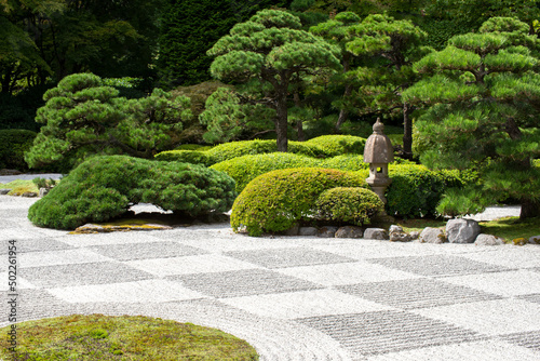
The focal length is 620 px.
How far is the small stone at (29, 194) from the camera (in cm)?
1254.7
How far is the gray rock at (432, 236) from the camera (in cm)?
752.7
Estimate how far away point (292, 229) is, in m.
8.094
